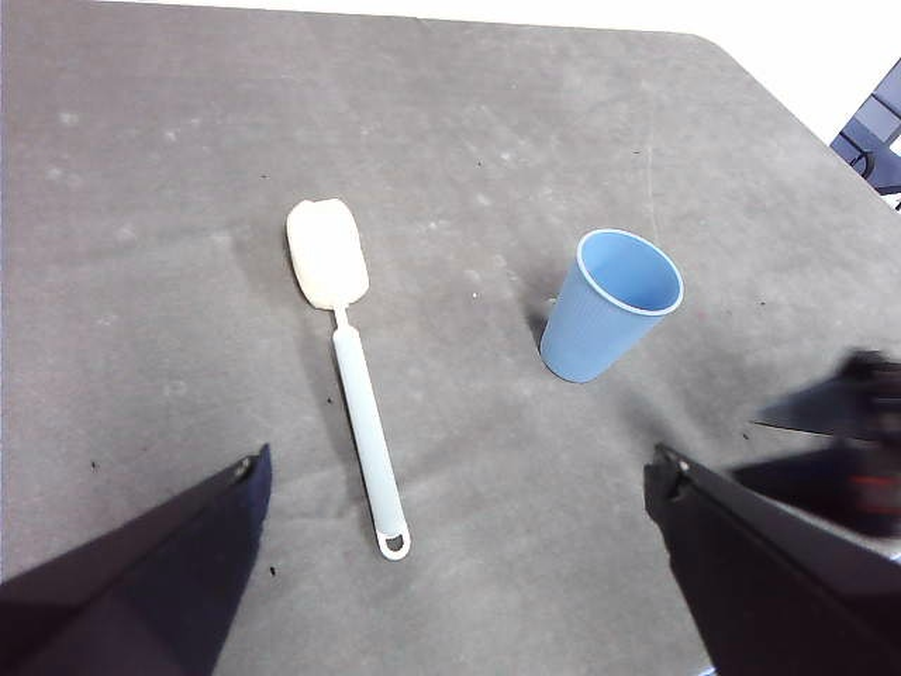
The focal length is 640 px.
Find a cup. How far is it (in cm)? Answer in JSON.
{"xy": [608, 304], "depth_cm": 43.2}
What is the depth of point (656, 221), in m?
0.704
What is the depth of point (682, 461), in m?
0.121
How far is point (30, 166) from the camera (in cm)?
50.5
